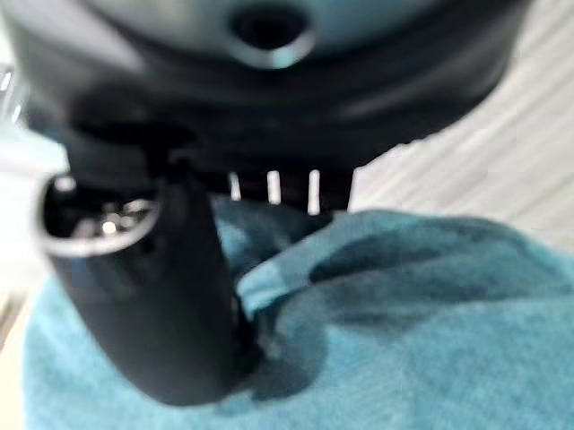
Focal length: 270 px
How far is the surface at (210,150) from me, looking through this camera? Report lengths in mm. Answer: Close to 67 millimetres.
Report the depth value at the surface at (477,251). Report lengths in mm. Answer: Somewhere near 79 millimetres.
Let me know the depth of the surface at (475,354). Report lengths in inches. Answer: Maybe 2.6 inches.
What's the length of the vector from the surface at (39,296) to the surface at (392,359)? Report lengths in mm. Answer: Just about 135 millimetres.
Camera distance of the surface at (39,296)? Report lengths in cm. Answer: Somewhere near 11.1 centimetres.
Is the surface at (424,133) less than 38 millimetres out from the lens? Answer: No
